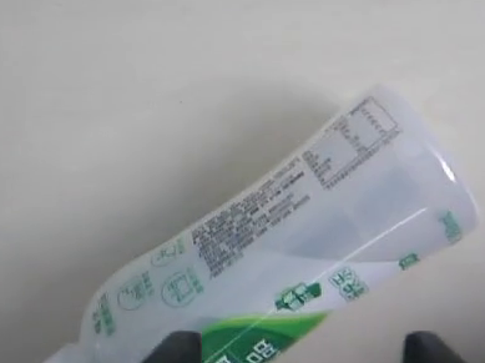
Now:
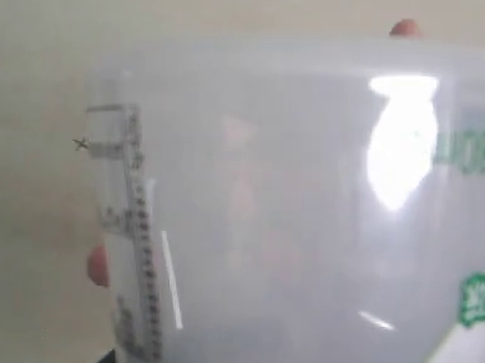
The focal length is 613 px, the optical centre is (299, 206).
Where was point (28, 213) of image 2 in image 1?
out of view
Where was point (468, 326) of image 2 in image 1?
moved
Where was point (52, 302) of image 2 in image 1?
out of view
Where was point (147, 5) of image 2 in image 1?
out of view
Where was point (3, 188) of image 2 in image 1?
out of view
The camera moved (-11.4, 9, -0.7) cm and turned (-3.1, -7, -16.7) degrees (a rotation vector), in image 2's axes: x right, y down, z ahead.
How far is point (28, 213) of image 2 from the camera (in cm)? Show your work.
Same point in image 1: out of view, so can't triangulate
Estimated depth ≈ 33.8 cm
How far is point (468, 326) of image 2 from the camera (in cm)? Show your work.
Same point in image 1: it moved, so can't triangulate
Estimated depth ≈ 7.6 cm
